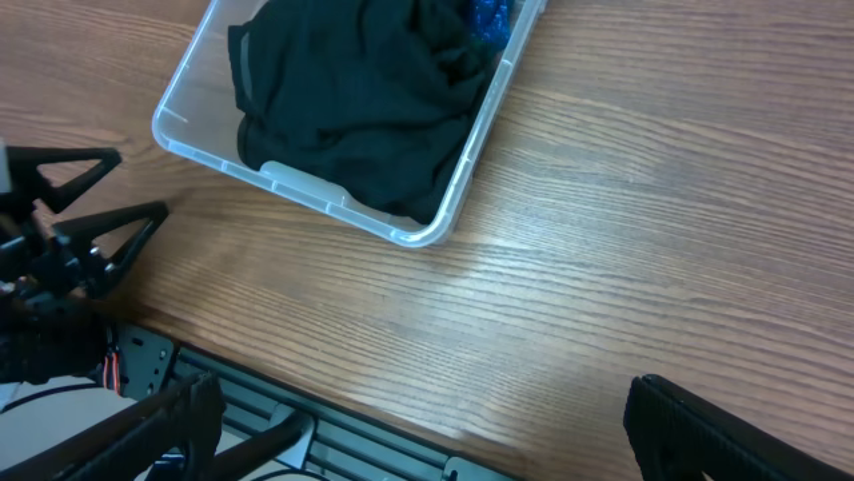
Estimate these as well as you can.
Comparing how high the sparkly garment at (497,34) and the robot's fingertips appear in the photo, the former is higher.
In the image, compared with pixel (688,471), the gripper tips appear higher.
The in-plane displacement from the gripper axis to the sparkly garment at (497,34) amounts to 6 cm to the right and 8 cm up.
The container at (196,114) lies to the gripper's left.
